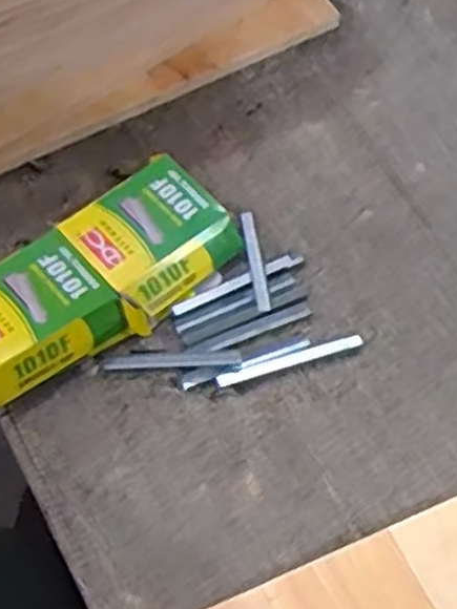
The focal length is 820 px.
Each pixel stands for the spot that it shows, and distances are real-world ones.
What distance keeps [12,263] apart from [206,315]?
0.490ft

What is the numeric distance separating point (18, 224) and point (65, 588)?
28.5 cm

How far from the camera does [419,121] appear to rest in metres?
0.729

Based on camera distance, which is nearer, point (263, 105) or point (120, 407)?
point (120, 407)

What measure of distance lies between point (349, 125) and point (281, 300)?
0.618ft

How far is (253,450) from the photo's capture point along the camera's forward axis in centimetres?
58.1

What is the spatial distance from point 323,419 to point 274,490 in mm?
65

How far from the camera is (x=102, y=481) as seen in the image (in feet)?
1.845

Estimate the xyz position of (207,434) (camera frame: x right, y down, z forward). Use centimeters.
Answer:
(-1.5, 9.3, 58.4)

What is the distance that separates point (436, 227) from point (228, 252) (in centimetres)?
17.4

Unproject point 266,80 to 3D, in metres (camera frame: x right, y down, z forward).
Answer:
(0.032, -0.195, 0.733)

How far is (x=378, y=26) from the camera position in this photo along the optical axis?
30.47 inches

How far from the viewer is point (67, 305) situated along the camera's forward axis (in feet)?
1.892

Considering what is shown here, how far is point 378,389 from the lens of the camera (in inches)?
24.04

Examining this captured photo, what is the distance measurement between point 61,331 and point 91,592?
0.587 ft

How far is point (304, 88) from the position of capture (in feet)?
2.419

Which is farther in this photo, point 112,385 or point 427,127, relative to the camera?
point 427,127

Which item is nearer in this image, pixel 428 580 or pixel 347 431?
pixel 428 580

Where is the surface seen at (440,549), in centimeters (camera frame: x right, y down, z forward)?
(14.0, 16.2, 54.0)

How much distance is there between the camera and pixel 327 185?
69.4 cm

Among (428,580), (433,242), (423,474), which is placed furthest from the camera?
(433,242)

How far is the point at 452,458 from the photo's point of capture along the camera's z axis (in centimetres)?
59.0

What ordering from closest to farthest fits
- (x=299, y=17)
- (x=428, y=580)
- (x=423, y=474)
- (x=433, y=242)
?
(x=428, y=580)
(x=423, y=474)
(x=433, y=242)
(x=299, y=17)
